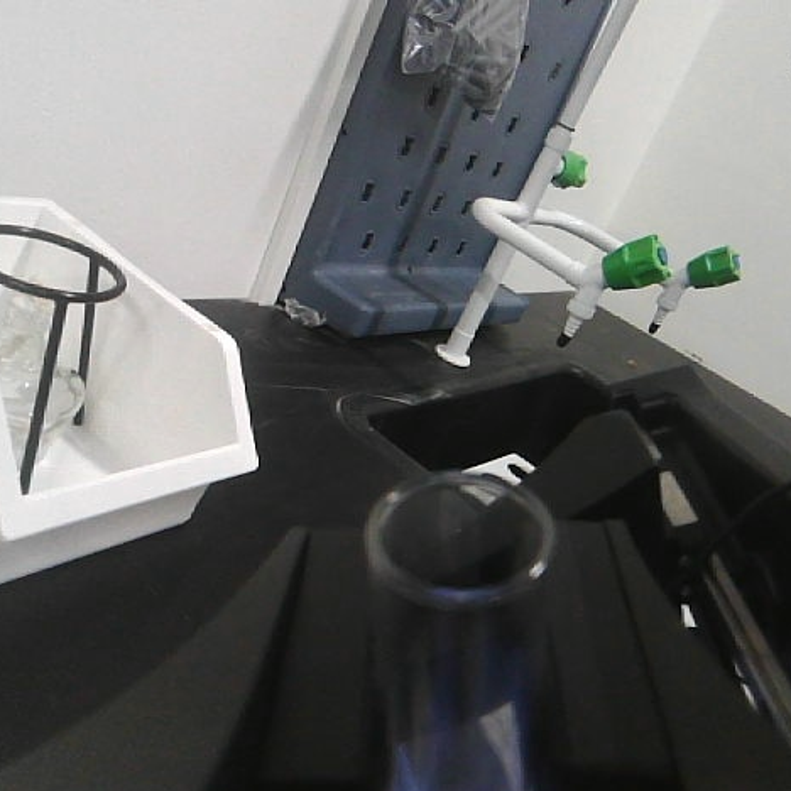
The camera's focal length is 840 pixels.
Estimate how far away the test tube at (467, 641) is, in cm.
8.4
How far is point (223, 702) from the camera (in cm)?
7.7
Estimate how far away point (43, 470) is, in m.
0.493
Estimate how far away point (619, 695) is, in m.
0.083
